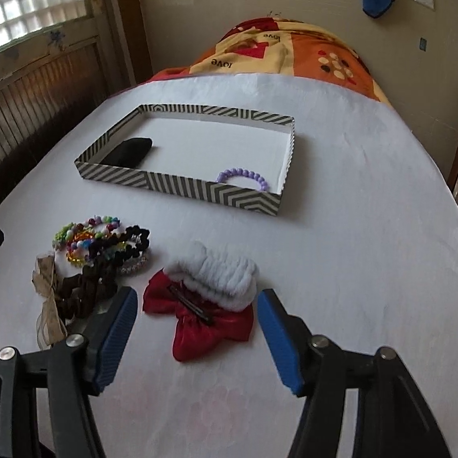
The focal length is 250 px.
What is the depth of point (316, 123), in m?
0.417
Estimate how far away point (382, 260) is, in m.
0.233
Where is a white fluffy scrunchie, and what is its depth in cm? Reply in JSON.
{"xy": [224, 277], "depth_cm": 20.2}
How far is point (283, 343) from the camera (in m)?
0.079
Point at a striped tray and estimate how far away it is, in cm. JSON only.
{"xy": [253, 200], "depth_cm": 28.5}
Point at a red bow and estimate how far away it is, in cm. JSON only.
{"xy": [196, 339], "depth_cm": 19.6}
